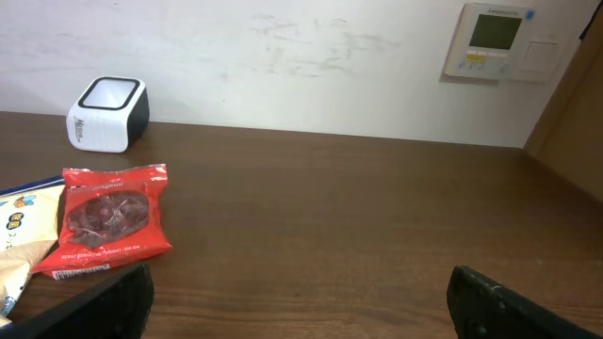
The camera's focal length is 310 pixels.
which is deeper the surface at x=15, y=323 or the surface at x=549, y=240 surface at x=549, y=240
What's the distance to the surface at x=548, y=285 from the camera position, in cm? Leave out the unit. 32.9
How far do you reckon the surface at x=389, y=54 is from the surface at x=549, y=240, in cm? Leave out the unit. 39.6
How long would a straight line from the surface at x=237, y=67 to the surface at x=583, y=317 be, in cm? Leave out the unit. 58.9
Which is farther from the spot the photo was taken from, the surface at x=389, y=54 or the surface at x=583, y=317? surface at x=389, y=54
